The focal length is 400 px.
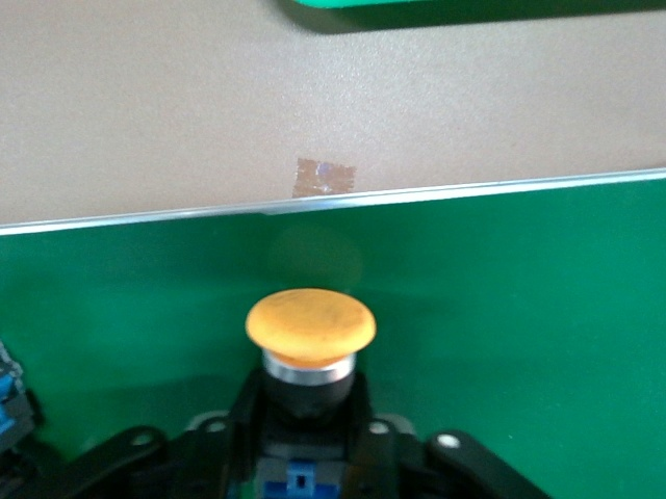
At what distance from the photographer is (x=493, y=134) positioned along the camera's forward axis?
0.646ft

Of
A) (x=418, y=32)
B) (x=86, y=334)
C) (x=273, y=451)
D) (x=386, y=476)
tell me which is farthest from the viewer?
(x=418, y=32)

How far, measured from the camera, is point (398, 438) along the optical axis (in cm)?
11.3

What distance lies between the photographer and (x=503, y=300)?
140mm

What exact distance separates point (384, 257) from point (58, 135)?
0.578 feet

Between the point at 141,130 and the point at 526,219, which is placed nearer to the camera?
the point at 526,219

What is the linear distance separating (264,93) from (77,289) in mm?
119

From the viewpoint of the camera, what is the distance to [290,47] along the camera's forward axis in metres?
0.19

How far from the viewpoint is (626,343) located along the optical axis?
0.472 ft

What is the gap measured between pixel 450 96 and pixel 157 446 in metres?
0.18

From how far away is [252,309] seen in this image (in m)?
0.13

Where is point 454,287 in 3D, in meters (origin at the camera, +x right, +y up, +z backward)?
(0.041, -0.013, -0.139)

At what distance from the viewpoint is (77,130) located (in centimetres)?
19.7

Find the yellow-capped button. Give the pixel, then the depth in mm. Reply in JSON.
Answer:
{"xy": [311, 359], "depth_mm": 120}

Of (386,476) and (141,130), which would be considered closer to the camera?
(386,476)

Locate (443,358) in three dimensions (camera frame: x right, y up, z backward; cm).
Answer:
(3.9, -3.9, -14.6)

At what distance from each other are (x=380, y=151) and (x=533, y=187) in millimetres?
84

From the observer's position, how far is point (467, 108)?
0.638 ft
